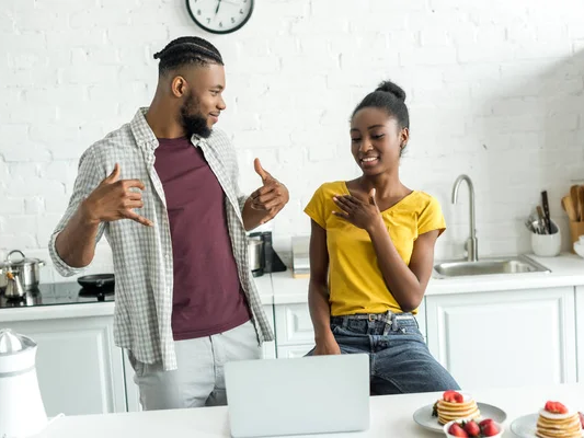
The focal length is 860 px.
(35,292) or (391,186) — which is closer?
(391,186)

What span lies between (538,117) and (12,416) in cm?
275

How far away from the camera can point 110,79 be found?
371 cm

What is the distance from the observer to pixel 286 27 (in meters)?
3.73

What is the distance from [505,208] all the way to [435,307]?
78 centimetres

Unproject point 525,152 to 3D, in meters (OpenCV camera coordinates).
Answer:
(1.06, -0.30, 3.87)

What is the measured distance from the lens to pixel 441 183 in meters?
3.85

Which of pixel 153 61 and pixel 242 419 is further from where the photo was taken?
pixel 153 61

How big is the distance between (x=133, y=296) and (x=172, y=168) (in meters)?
0.37

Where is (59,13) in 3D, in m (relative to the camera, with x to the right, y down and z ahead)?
(-1.00, -0.88, 3.68)

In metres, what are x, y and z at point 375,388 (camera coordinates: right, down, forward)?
(0.23, 0.46, 2.32)

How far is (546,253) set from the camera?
3818mm

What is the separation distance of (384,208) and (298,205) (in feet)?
4.38

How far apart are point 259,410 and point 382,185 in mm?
917

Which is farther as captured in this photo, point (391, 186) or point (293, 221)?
point (293, 221)

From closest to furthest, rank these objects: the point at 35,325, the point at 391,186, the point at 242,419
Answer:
the point at 242,419 < the point at 391,186 < the point at 35,325

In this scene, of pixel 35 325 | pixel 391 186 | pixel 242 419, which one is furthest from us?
pixel 35 325

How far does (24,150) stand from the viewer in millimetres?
3726

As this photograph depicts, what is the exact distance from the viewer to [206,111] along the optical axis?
237 cm

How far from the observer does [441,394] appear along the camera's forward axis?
6.81 feet

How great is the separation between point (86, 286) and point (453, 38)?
1913mm

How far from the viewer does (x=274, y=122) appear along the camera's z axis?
3775 millimetres

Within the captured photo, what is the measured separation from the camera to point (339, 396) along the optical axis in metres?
1.86
